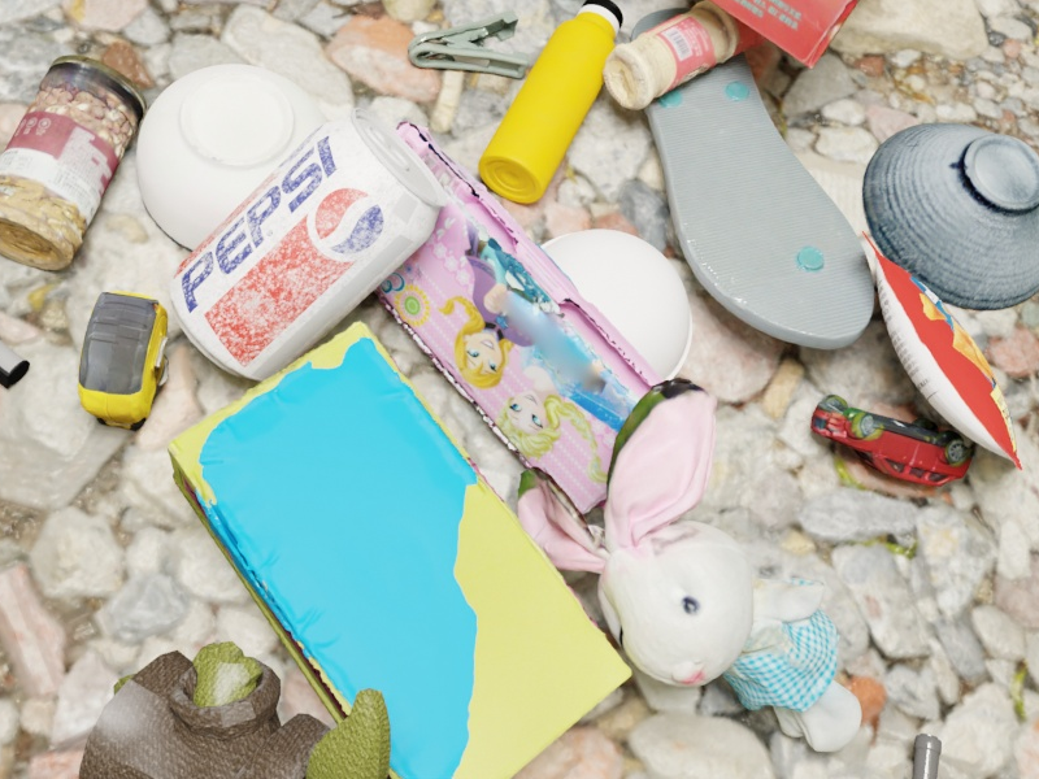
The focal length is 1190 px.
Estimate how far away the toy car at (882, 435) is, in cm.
67.6
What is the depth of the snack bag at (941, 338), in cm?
66.8
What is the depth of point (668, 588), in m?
0.521
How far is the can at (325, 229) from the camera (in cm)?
60.7
